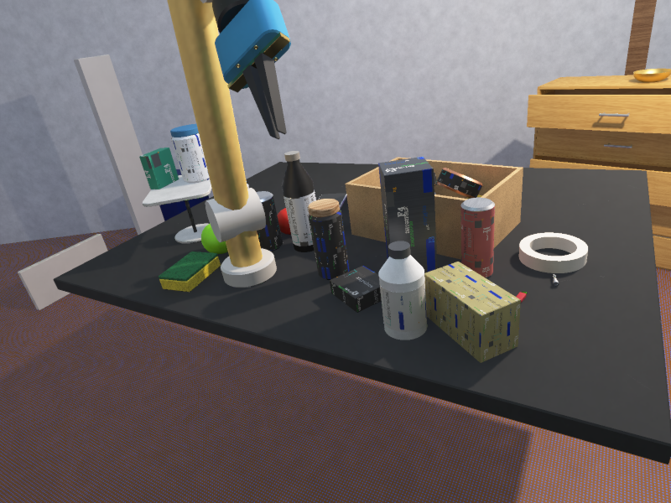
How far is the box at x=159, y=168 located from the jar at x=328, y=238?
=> 0.521 metres
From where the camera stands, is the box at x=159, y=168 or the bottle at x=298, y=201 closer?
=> The bottle
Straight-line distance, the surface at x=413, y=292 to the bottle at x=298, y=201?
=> 0.375 metres
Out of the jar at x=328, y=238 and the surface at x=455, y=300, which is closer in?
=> The surface at x=455, y=300
